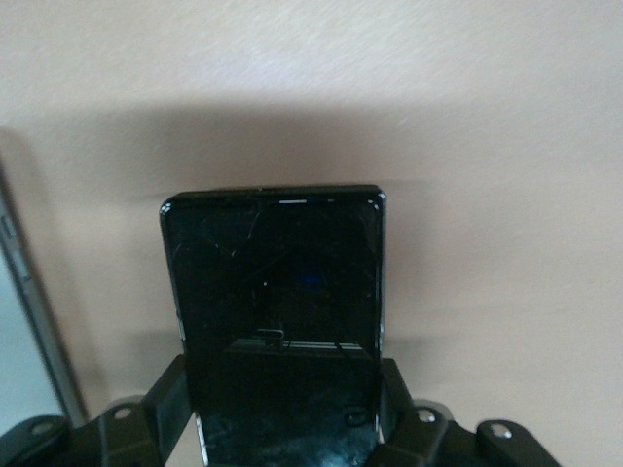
### What's the distance to the spot at 26,81 from the camera position?
approx. 116 mm

### What's the distance to the spot at 311,150 from the camera position?
approx. 125 mm

### What's the distance to the spot at 155,161 from the camera position?
approx. 125 mm

